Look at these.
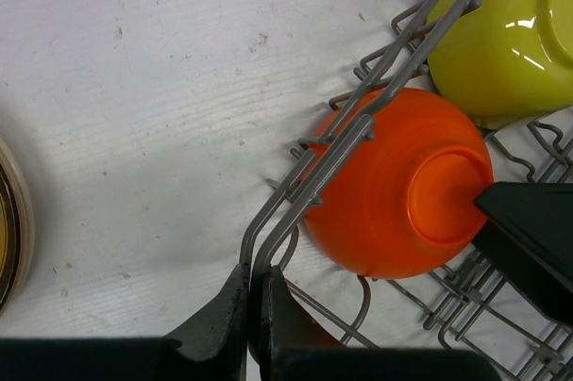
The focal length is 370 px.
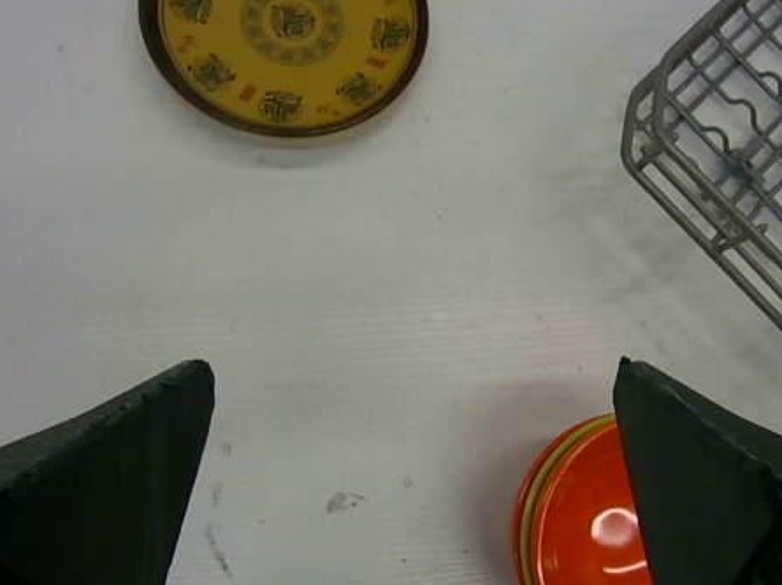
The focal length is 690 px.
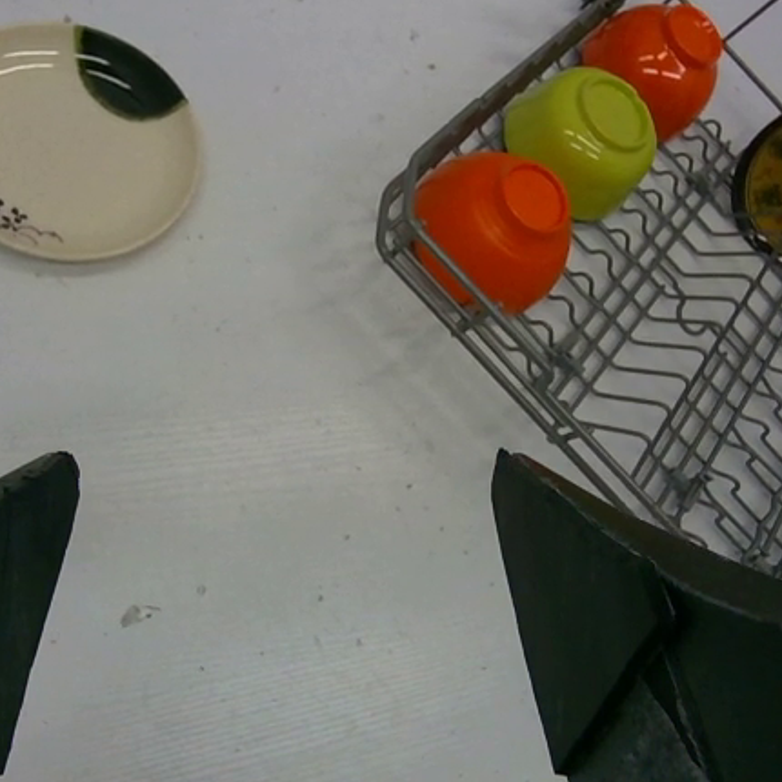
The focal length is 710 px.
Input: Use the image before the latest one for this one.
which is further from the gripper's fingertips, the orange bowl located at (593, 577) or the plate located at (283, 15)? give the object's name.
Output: plate
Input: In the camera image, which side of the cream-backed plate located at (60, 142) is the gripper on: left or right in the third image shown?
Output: right
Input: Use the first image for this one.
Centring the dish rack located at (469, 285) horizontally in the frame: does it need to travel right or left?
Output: left
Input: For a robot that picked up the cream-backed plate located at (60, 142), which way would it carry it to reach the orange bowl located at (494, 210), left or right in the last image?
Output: right
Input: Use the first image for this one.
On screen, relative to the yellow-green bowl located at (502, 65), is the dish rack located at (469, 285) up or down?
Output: down
